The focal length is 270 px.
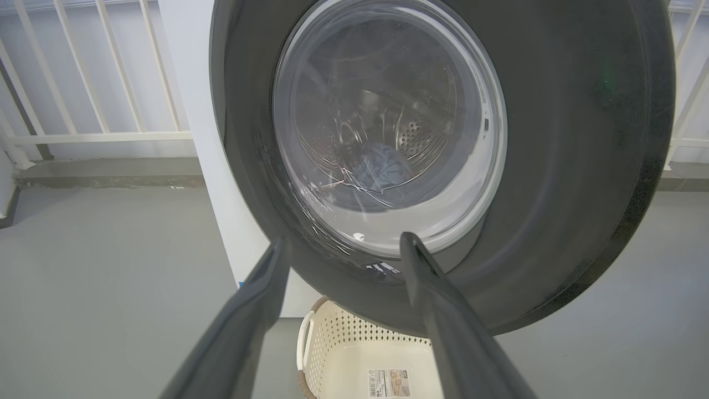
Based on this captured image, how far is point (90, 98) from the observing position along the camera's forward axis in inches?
41.78

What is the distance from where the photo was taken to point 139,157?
1268mm

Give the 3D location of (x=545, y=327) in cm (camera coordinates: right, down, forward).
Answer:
(44.4, 30.6, 60.4)

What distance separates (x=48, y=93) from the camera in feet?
3.473

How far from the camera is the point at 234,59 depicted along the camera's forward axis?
0.341 meters

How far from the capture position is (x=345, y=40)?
367 millimetres

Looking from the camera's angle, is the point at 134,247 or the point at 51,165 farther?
the point at 51,165

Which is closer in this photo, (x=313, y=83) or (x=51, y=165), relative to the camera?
(x=313, y=83)

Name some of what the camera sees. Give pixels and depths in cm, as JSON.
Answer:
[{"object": "basket", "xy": [354, 354], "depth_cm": 55.9}]

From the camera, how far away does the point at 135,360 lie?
549 millimetres

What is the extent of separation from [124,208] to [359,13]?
1227 mm

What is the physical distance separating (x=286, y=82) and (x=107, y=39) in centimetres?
106.1

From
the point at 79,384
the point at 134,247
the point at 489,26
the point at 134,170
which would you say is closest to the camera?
the point at 489,26

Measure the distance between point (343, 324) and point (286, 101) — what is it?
0.449 m

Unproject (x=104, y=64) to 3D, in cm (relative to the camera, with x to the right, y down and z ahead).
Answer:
(-95.5, -50.5, 100.7)

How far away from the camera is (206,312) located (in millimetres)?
647

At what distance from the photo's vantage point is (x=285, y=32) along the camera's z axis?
0.356 metres

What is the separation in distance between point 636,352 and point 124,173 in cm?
178.2
